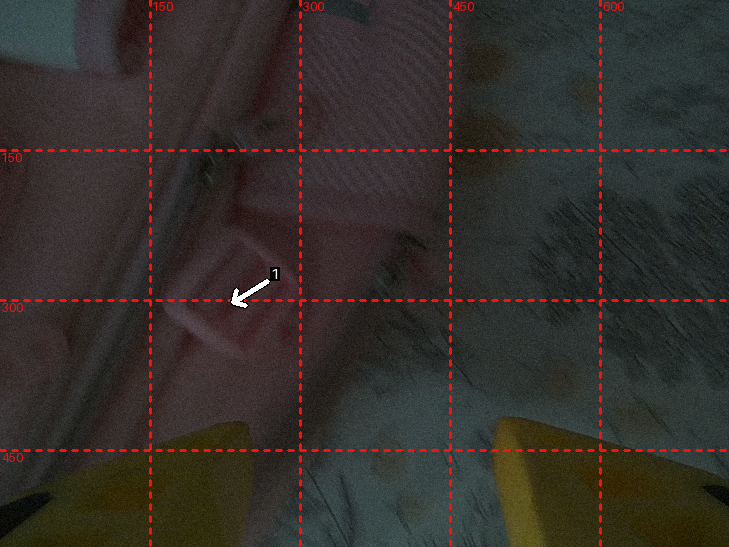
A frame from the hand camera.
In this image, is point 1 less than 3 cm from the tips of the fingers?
no
